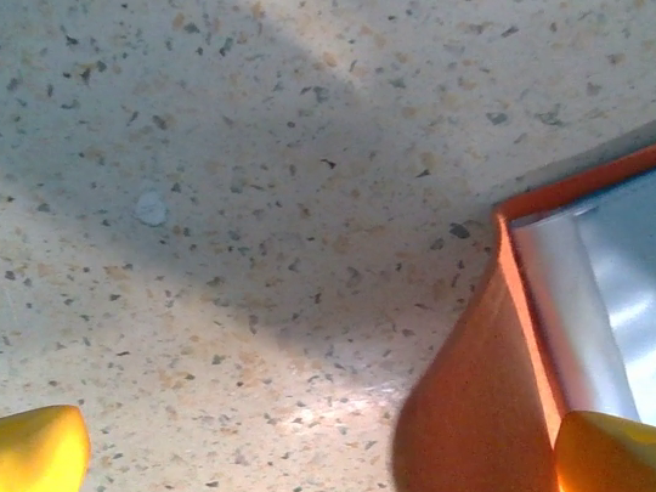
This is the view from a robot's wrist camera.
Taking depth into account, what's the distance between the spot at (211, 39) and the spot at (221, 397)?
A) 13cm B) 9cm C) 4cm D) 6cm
B
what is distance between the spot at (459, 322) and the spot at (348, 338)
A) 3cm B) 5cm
A
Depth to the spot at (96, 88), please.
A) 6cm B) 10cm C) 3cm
B
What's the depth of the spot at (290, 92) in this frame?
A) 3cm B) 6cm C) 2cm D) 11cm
D
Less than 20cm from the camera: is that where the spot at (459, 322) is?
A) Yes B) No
A
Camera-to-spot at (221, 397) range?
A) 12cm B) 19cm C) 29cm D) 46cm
A
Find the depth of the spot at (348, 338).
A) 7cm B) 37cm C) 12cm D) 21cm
C
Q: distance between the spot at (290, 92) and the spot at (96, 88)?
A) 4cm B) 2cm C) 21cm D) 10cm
A
